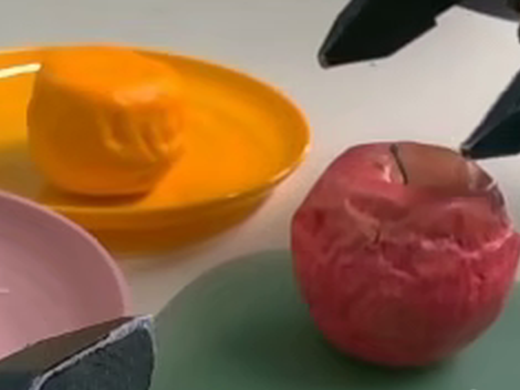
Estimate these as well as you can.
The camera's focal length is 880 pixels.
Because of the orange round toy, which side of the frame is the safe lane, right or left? right
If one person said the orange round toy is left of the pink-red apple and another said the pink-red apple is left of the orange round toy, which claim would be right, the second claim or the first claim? the first claim
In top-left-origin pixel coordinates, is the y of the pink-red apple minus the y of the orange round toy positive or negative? positive
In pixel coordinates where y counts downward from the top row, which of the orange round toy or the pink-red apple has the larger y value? the pink-red apple
